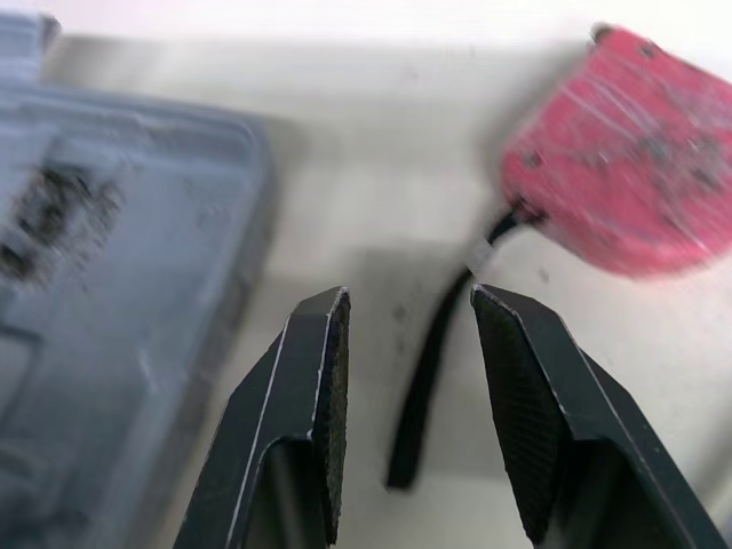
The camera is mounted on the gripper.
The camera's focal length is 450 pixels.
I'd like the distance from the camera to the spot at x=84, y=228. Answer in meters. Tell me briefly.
Close to 0.125 m.
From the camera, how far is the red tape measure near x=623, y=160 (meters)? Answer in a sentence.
It's roughly 0.107 m from the lens.
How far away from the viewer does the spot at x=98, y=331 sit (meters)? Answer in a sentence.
I'd say 0.115 m.
